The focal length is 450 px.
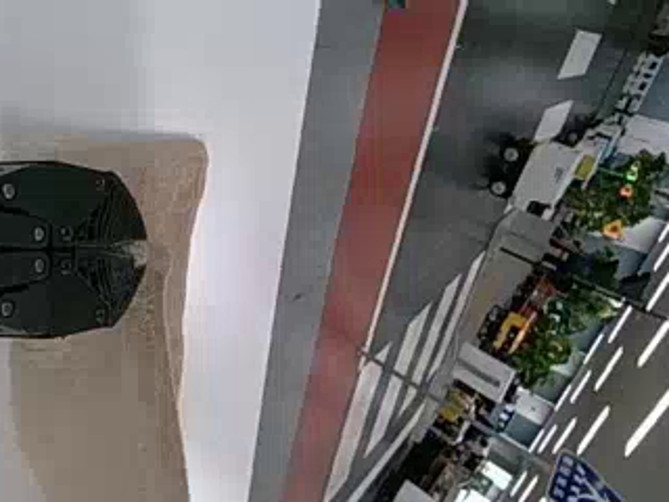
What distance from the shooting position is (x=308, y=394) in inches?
126.17

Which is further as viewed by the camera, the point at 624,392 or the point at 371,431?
the point at 624,392

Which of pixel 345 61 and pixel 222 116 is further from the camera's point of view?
pixel 345 61

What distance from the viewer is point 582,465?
3.136 m

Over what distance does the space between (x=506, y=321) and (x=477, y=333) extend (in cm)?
62.0

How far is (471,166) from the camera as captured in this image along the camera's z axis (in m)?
4.223

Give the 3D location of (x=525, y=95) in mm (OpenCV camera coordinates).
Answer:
(1957, -1605, 4804)

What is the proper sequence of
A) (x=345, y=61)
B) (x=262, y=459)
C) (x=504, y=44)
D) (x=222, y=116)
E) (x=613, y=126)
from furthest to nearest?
(x=613, y=126) → (x=504, y=44) → (x=262, y=459) → (x=345, y=61) → (x=222, y=116)

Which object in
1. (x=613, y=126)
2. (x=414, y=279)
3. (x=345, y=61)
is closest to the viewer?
(x=345, y=61)

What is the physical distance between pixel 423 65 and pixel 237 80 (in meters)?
2.375

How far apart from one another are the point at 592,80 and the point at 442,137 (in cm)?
675.5

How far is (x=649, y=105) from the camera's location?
505.05 inches

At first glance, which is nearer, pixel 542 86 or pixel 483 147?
pixel 483 147

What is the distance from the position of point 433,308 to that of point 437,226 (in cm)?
153.2

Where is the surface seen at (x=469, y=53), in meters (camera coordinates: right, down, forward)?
(0.878, -1.298, 3.033)

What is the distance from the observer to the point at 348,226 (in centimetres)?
258.8

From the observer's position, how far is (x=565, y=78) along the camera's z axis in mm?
6159

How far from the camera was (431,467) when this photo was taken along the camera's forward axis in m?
9.607

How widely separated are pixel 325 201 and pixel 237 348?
1695 millimetres

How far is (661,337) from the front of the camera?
24.983 feet

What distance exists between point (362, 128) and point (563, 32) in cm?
395.3

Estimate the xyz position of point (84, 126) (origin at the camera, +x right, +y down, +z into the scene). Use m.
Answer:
(-0.182, -0.091, 0.314)

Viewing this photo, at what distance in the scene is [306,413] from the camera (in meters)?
3.317
